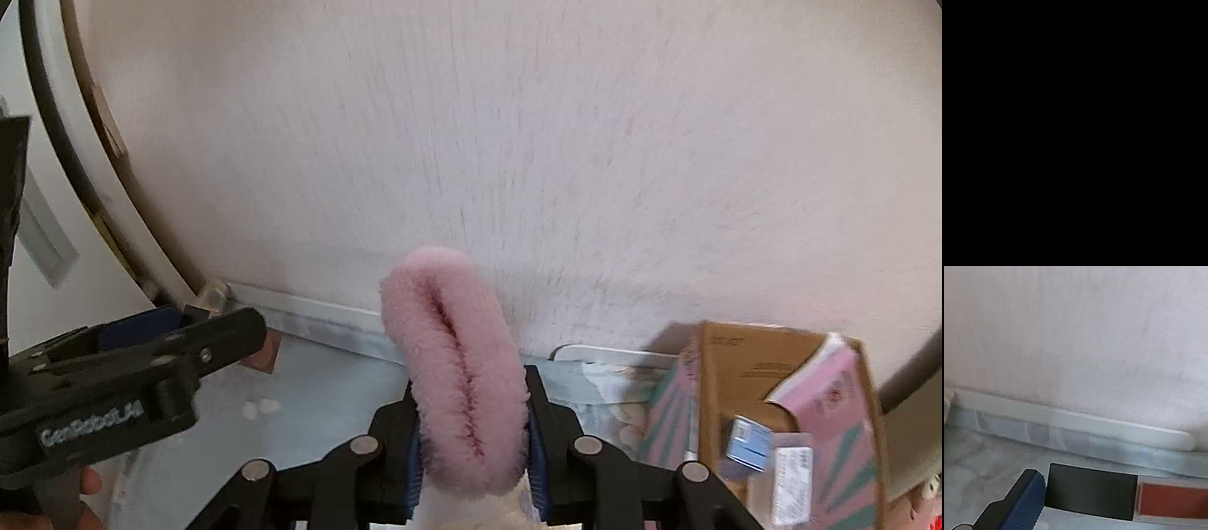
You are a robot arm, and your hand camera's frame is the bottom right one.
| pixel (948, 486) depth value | 27.1 centimetres |
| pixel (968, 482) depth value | 27.4 centimetres |
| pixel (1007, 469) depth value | 27.8 centimetres |
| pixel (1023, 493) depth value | 10.3 centimetres |
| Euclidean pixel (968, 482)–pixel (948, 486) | 2.4 centimetres |
